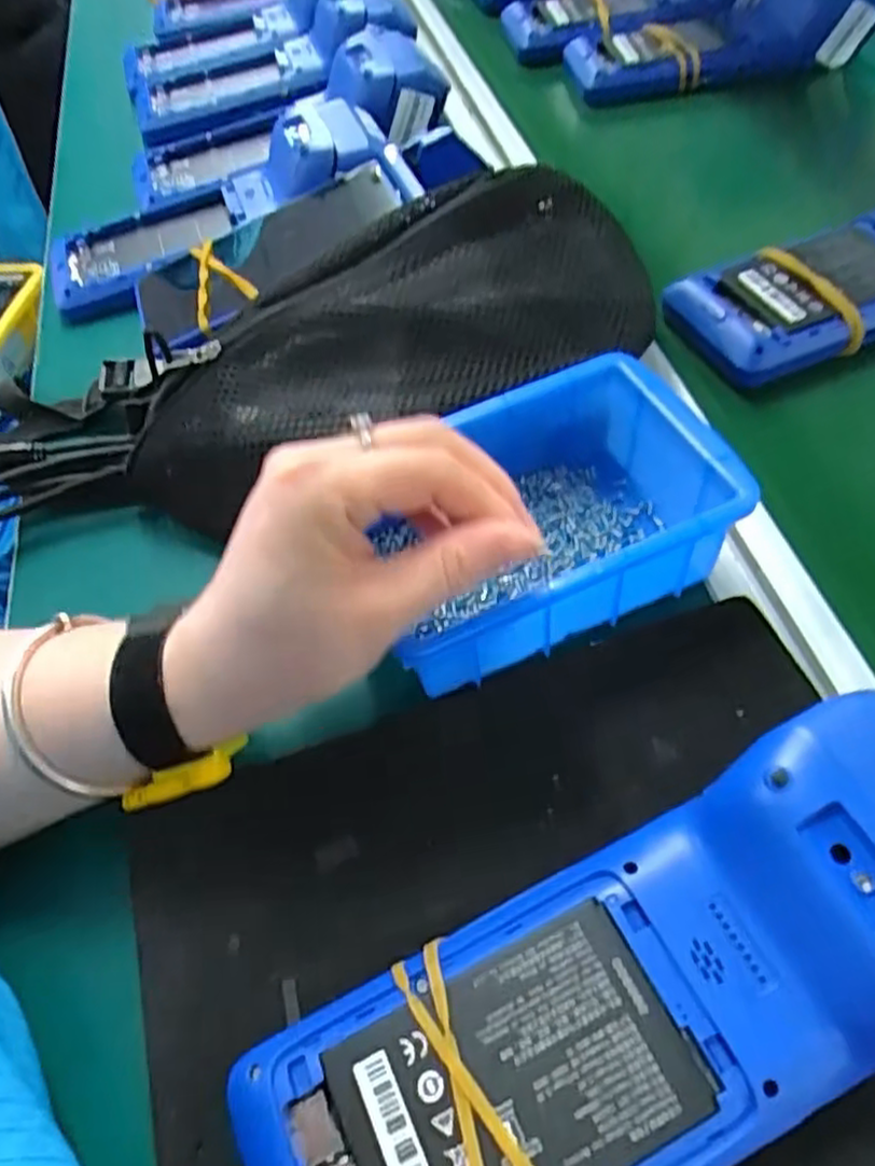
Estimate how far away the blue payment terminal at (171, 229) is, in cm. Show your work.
Opposite edges: (53, 299), (362, 121)
Real size ≈ 22.5 cm
Apparent size = √((362 − 53)² + (299 − 121)²) = 357 px
Focal length ≈ 770 px
Depth = focal length × real size / apparent size = 770 × 22.5 / 357 = 48.5 cm
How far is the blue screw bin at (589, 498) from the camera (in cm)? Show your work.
Opposite edges: (395, 652), (758, 493)
Real size ≈ 15.9 cm
Apparent size = √((758 − 395)² + (652 − 493)²) = 396 px
Depth = focal length × real size / apparent size = 770 × 15.9 / 396 = 30.9 cm
